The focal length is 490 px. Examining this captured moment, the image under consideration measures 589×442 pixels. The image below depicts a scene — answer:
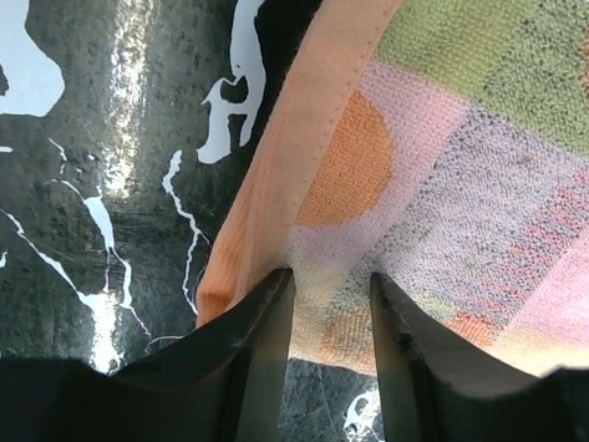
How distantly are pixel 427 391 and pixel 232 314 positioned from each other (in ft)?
0.156

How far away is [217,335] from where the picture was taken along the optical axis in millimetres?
94

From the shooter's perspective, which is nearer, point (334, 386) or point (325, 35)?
point (325, 35)

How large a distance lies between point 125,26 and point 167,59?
0.036 feet

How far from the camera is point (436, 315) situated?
0.159 meters

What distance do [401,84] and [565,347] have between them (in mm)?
118

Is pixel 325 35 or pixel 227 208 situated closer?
pixel 325 35

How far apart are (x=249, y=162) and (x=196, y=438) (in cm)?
8.1

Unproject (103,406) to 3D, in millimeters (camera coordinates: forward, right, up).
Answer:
(44, -17, -16)

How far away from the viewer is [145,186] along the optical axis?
0.438 ft

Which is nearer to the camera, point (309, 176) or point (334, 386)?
point (309, 176)

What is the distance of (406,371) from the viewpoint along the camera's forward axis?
90 millimetres

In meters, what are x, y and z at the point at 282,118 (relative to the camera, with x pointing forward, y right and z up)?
(0.124, -0.003, 0.026)

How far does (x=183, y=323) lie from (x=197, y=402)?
10.1 cm

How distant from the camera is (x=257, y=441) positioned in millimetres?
110

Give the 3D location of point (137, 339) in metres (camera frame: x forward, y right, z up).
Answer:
(0.164, -0.051, -0.039)

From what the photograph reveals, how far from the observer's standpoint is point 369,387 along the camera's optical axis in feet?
0.603

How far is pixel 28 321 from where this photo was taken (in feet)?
0.515

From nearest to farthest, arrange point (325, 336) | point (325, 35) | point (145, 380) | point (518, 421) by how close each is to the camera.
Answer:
point (518, 421) → point (145, 380) → point (325, 35) → point (325, 336)

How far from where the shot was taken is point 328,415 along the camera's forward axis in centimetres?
19.1

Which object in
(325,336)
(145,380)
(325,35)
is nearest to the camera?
(145,380)

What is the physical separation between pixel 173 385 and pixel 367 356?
4.51 inches

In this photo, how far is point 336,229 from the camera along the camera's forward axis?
141mm
